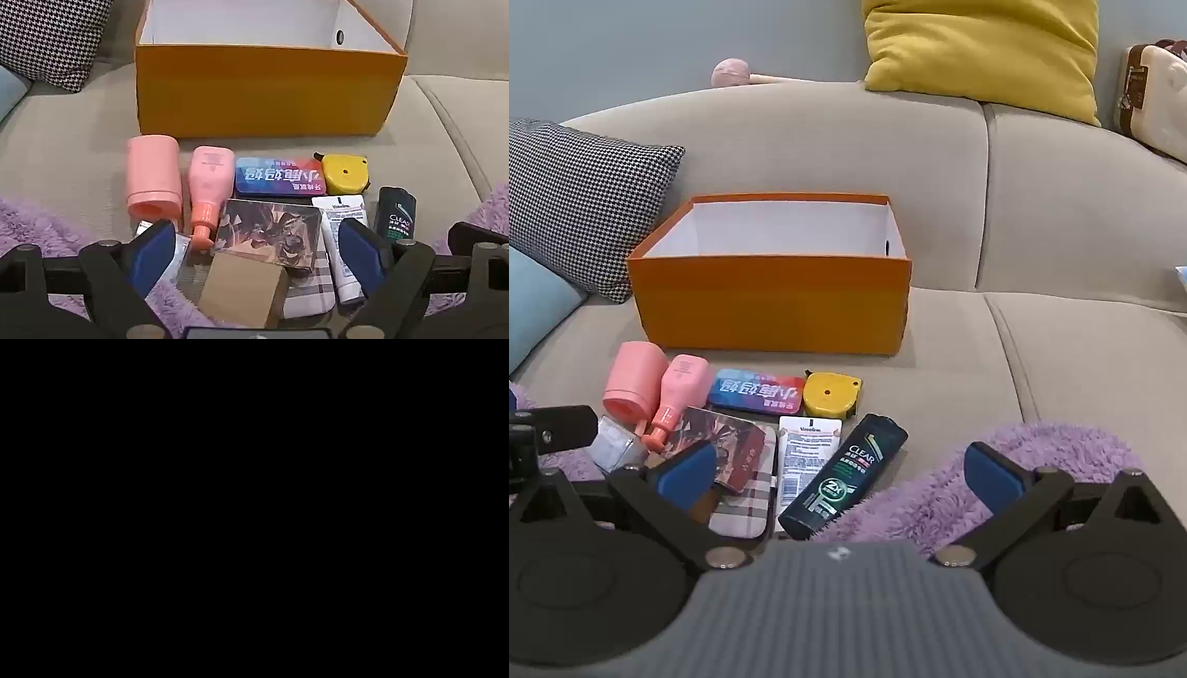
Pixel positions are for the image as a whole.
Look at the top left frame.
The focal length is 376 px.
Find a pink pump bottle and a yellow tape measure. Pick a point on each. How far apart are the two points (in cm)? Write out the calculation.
Pink pump bottle: pixel (208, 193), depth: about 32.7 cm
Yellow tape measure: pixel (344, 173), depth: about 37.6 cm
Offset across the image: about 13.4 cm
Depth offset = 37.6 - 32.7 = 4.9 cm
Distance = sqrt(offset across the image^2 + depth offset^2) = sqrt(13.4^2 + 4.9^2) = 14.3 cm
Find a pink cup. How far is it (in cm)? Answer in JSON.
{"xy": [153, 176], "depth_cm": 30.6}
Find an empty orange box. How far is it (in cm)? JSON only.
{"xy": [263, 93], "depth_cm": 37.4}
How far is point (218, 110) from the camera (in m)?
0.38
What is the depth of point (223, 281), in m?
0.27
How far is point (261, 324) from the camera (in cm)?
24.1
